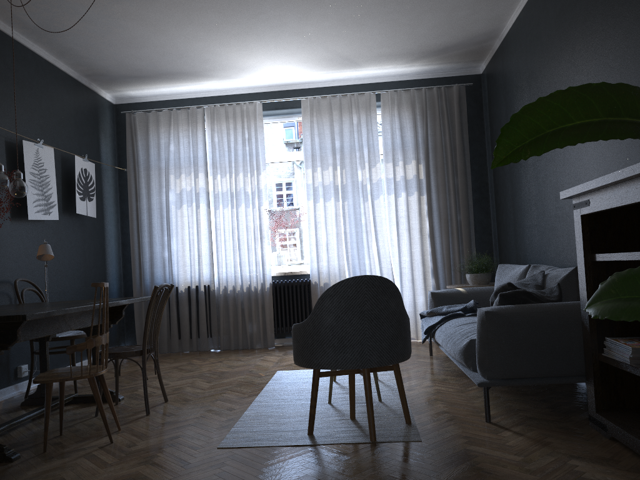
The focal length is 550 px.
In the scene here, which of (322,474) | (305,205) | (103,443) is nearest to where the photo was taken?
(322,474)

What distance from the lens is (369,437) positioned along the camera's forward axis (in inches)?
108

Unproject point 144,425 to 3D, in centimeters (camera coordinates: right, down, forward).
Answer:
(-103, 103, 324)

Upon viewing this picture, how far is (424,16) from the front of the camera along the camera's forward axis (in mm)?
4849

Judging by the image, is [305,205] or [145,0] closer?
[145,0]

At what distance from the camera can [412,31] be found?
5149 mm

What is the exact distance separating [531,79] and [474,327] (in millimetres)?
2271

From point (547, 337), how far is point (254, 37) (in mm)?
3725

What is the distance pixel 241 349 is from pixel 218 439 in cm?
330

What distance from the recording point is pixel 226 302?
624 cm

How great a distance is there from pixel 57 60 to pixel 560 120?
5.52m

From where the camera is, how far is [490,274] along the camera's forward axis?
17.0 feet

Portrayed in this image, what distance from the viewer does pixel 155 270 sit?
6.34 meters

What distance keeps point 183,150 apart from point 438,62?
3009mm

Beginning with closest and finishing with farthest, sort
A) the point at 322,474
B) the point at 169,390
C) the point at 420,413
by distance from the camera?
the point at 322,474 < the point at 420,413 < the point at 169,390

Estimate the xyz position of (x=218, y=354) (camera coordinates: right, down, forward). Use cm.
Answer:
(-109, 113, 596)

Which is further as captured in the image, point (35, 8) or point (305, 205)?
point (305, 205)

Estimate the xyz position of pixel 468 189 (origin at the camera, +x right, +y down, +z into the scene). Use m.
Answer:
(1.63, -0.66, 6.08)

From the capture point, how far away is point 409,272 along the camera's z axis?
6.10 metres

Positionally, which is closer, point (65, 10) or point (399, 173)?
point (65, 10)

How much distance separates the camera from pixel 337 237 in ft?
20.2

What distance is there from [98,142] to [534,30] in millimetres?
4531

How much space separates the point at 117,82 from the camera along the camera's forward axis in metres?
6.01
